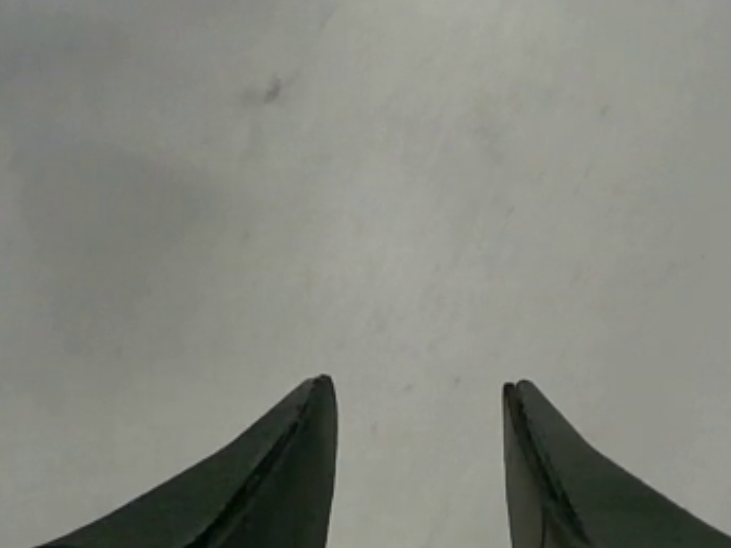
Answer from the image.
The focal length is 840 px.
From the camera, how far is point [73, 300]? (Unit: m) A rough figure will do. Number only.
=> 0.24
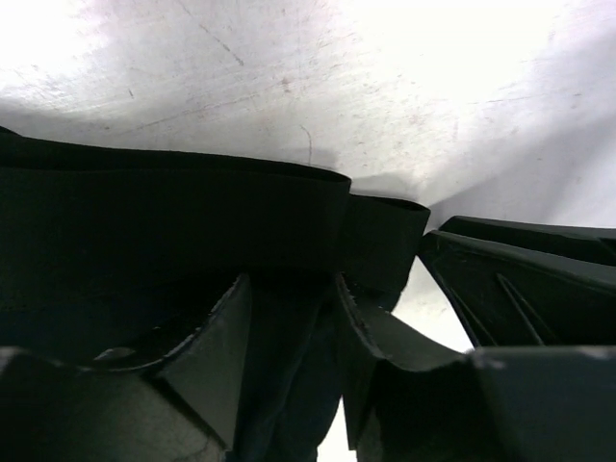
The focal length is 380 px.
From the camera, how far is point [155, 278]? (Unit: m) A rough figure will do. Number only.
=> 0.13
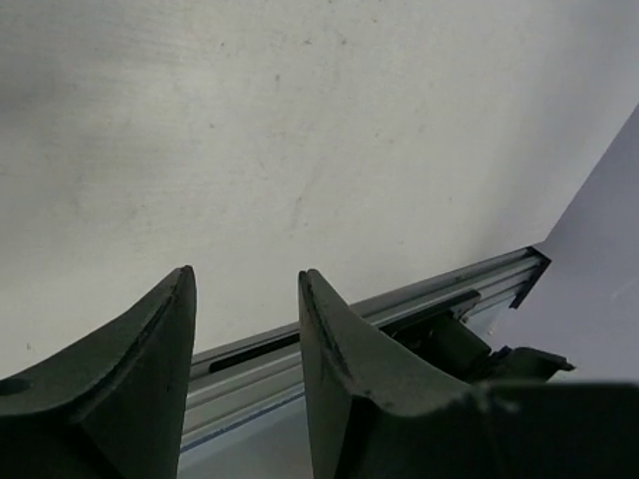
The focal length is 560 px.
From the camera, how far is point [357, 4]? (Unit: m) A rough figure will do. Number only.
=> 0.25
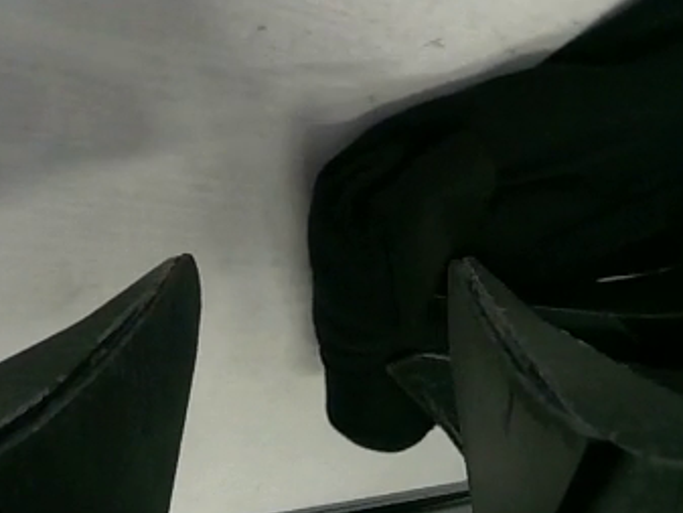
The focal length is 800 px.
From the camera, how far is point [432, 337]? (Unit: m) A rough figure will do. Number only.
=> 0.21
